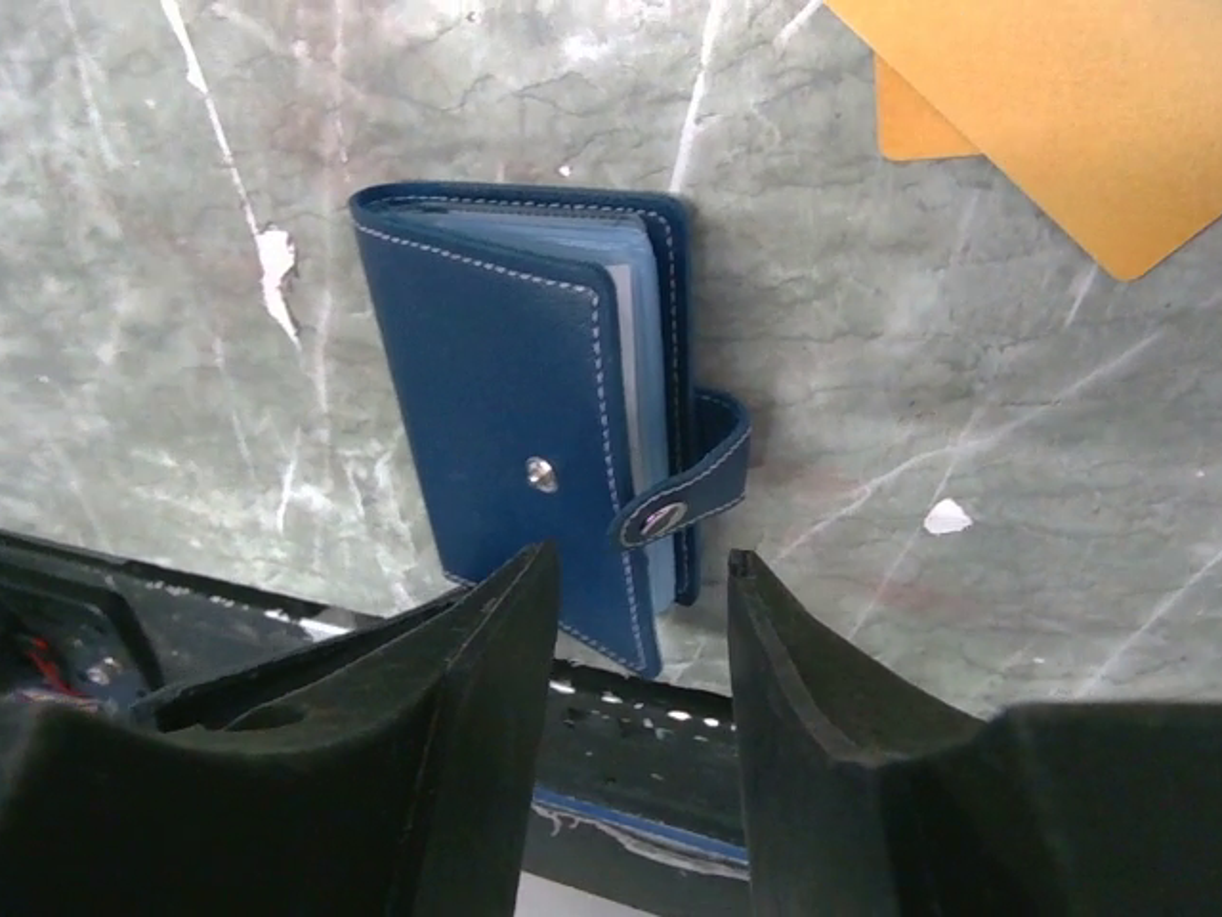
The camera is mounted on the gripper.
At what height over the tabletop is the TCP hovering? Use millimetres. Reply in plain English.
To bring its tips level with the tabletop, the hand must descend 50 mm.
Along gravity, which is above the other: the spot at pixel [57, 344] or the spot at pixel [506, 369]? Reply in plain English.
The one that's higher is the spot at pixel [506, 369].
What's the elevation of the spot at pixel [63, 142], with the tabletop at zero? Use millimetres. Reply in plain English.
Relative to the tabletop, the height of the spot at pixel [63, 142] is 0 mm.
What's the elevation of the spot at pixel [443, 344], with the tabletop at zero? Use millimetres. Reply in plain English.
Measured up from the tabletop, the spot at pixel [443, 344] is at 23 mm.
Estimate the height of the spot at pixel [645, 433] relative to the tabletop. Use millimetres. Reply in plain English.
The spot at pixel [645, 433] is 27 mm above the tabletop.
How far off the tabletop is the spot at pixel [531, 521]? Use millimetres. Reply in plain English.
Relative to the tabletop, the height of the spot at pixel [531, 521] is 28 mm.
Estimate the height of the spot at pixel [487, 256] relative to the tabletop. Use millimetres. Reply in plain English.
The spot at pixel [487, 256] is 25 mm above the tabletop.
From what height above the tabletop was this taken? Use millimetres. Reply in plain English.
The lens's height over the tabletop is 153 mm.
